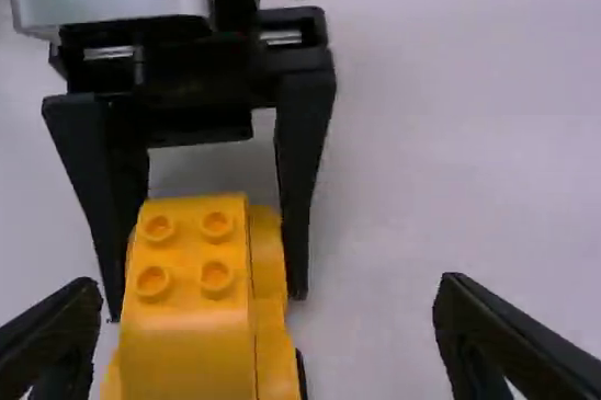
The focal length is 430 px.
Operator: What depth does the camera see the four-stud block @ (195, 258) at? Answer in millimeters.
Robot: 118
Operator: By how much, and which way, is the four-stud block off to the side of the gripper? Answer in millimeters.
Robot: 21 to the left
